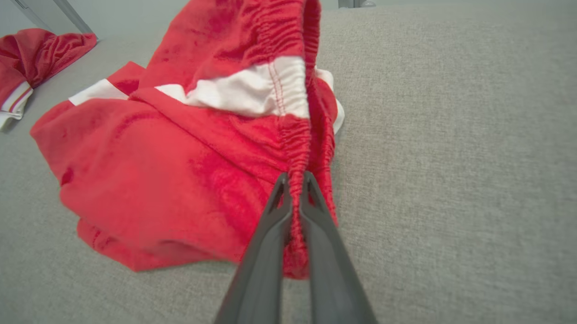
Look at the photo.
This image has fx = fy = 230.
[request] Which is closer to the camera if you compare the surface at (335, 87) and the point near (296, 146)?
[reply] the point near (296, 146)
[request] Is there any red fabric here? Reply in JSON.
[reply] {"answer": "yes"}
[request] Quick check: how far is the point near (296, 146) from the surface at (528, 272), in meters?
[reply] 0.114 metres
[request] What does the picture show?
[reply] A dark gripper holds the edge of a red and white piece of fabric over a grey surface.
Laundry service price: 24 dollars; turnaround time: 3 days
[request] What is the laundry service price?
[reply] The laundry service price is 24 dollars.
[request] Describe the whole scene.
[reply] A red cloth with white bands lies partly bunched on a plain grey surface, with one edge raised between dark gripper fingers. Another piece of red fabric with some white on it is visible at the upper left. The right side of the surface is mostly empty.
